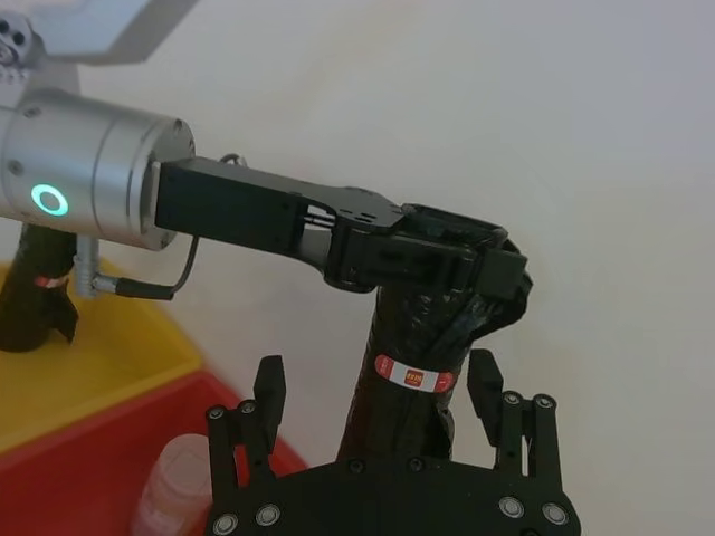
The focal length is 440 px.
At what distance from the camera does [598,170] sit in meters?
0.268

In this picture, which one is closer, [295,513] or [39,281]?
[295,513]

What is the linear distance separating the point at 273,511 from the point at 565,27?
297mm

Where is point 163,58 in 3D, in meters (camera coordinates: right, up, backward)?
(-0.181, 0.195, -0.404)

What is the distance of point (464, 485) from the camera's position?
10.6 centimetres

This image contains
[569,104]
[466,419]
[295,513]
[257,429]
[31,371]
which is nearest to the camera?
[295,513]

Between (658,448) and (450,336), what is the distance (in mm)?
188

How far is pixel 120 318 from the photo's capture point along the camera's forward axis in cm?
43.2

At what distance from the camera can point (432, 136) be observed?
30.6 centimetres

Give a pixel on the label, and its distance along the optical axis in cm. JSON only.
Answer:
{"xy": [412, 377], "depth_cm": 19.0}

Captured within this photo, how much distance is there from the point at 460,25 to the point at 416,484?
0.284 m

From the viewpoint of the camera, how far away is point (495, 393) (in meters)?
0.155

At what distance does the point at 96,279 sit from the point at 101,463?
209mm

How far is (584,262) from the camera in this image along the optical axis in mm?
278

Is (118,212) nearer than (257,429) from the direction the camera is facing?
No

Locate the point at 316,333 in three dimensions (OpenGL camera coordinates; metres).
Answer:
(-0.036, -0.055, -0.368)

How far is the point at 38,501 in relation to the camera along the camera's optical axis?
0.296m

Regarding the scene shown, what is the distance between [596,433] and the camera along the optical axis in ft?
0.926
